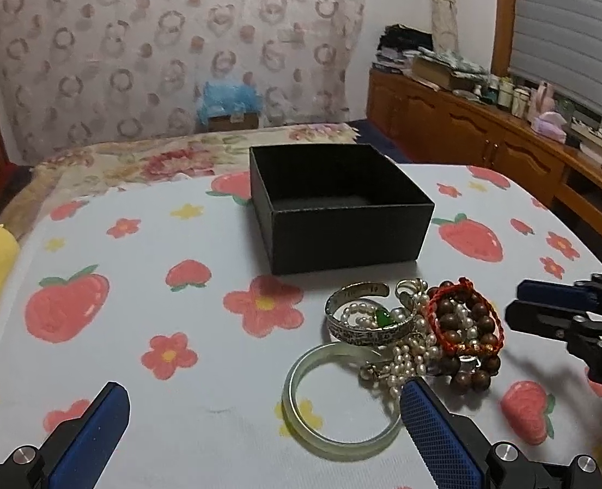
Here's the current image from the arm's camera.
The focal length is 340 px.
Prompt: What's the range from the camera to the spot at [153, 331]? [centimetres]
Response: 20.2 centimetres.

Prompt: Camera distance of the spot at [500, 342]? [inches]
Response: 7.1 inches.

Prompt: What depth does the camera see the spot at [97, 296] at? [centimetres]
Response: 22.3 centimetres.

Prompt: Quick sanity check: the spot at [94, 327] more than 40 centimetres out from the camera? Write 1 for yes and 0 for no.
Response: 0

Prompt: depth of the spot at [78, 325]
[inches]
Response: 7.8 inches.

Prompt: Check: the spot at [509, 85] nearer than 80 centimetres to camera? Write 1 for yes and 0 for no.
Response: 0

